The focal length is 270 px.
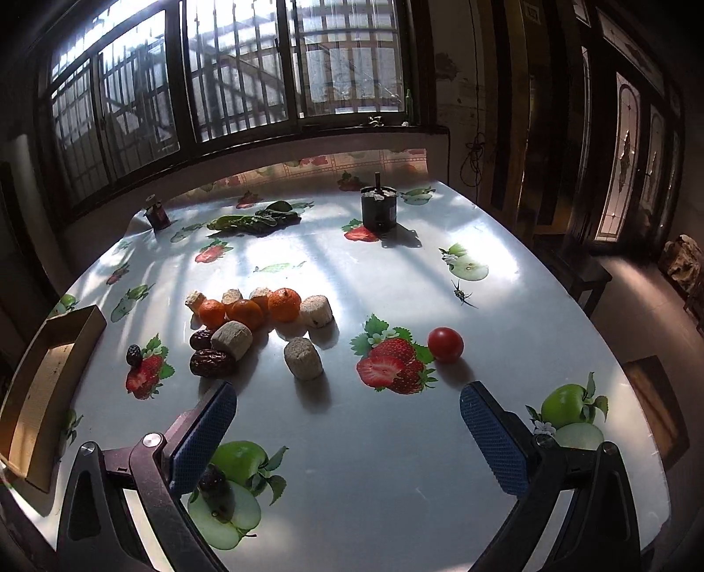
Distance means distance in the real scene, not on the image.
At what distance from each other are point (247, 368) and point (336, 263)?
18.4 centimetres

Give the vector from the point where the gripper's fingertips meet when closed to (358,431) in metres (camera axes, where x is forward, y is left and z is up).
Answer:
(0.052, -0.006, -0.056)

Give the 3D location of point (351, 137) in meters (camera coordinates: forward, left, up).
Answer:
(1.104, -0.018, 0.787)

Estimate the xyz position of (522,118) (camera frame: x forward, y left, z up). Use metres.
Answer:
(0.794, -0.776, 0.822)

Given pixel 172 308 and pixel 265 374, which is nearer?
pixel 265 374

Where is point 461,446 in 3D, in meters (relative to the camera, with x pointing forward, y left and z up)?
(0.161, -0.081, -0.102)

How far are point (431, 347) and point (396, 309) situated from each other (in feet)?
0.233

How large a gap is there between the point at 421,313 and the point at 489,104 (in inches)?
54.70

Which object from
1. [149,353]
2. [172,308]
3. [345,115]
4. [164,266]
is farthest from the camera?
[345,115]

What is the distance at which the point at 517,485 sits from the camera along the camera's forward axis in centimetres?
5.4

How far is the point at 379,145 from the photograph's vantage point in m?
1.138

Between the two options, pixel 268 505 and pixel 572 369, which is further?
pixel 572 369

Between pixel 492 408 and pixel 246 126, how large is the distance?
1.561 m

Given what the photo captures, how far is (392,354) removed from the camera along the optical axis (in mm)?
233

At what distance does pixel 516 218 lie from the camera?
1067 millimetres

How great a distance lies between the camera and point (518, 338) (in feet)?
0.738

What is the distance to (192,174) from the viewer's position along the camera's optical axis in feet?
3.646

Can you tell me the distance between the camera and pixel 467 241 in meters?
0.352

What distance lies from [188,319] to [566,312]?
17.31 inches

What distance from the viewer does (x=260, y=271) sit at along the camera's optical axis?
14.12 inches

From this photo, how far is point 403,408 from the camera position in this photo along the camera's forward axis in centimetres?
19.2

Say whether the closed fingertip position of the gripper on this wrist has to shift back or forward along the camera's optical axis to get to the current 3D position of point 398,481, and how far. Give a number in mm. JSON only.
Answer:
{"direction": "forward", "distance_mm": 20}

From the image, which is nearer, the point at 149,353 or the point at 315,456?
the point at 315,456

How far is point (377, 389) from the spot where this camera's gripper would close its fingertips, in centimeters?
8.8

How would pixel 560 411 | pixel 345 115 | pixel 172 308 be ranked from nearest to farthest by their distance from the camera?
pixel 560 411
pixel 172 308
pixel 345 115

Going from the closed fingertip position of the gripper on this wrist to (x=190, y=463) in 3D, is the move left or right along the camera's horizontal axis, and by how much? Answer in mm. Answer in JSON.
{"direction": "left", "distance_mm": 50}

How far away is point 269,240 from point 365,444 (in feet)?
1.174
